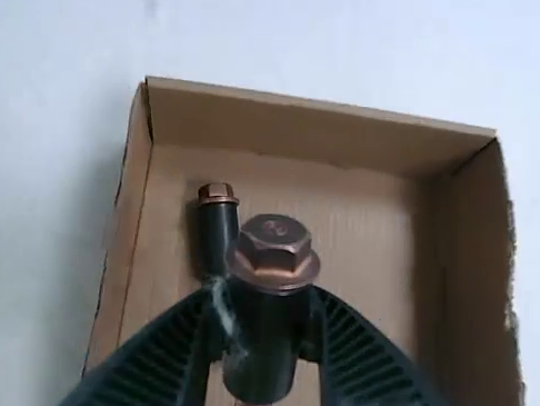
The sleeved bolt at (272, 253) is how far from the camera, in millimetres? 111
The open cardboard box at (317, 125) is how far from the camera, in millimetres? 229
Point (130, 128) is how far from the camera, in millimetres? 204
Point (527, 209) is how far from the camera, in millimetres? 279
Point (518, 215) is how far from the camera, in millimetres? 277
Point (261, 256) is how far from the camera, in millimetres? 112
